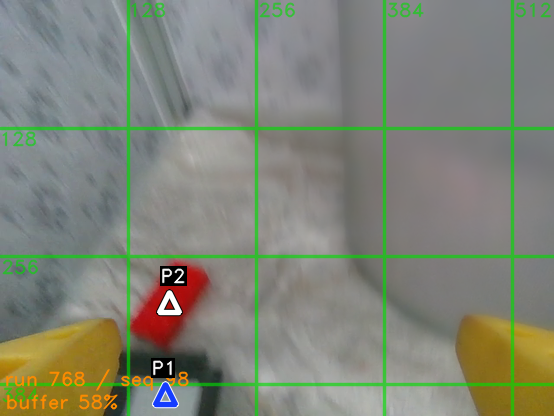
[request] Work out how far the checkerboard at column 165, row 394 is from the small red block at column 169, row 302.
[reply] They're about 7.4 cm apart.
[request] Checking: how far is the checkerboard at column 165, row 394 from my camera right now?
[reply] About 19.4 cm.
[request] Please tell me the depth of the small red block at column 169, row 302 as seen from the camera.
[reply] I'd estimate 25.5 cm.
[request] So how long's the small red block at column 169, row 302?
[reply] Roughly 6.3 cm at its longest.
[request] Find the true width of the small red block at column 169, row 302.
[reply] I'd say 3.3 cm.
